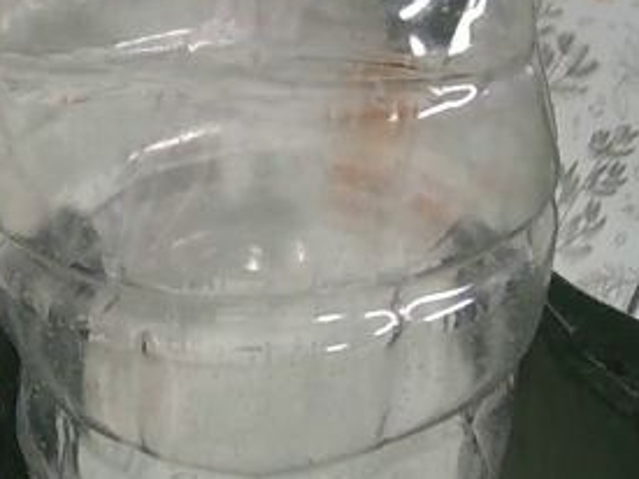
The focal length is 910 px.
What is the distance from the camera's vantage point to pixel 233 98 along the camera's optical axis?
0.229ft

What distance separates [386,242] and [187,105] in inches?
0.77

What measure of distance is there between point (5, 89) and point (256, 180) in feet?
0.073

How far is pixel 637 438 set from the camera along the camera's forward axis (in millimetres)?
76

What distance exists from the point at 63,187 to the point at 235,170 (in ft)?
0.046

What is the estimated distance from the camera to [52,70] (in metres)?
0.070

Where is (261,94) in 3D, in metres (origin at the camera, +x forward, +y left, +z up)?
(0.070, 0.005, 0.011)

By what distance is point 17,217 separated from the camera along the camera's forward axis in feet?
0.244

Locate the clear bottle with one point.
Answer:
[249,94]

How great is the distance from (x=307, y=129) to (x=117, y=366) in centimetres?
2.4

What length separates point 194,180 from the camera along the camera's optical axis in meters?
0.071

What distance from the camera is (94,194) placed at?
0.235ft

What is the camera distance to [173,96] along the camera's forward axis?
0.229 feet

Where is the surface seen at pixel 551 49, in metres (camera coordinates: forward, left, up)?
(0.480, -0.122, 0.100)

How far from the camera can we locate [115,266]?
72 mm
